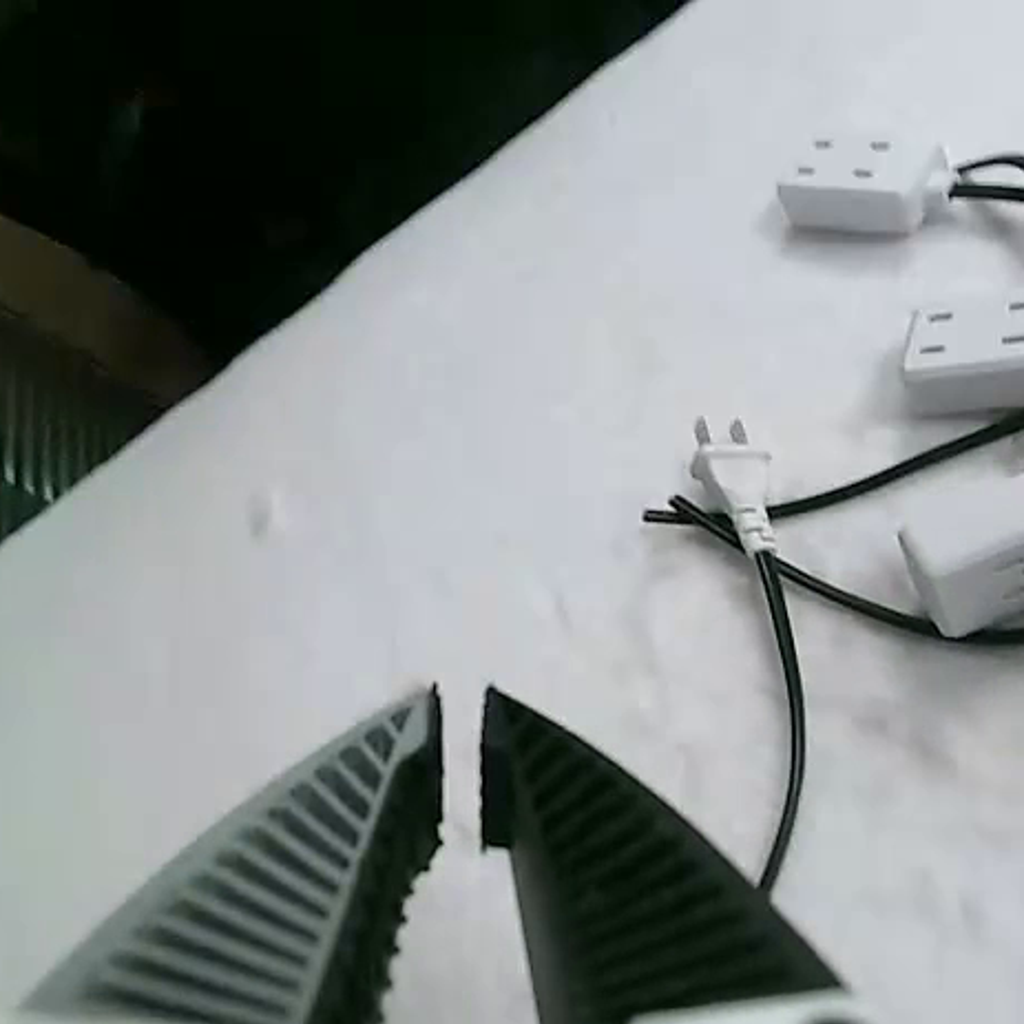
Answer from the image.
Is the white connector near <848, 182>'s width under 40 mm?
Yes.

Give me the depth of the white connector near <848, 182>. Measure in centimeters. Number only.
33.3

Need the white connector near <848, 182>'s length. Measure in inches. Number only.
2.1

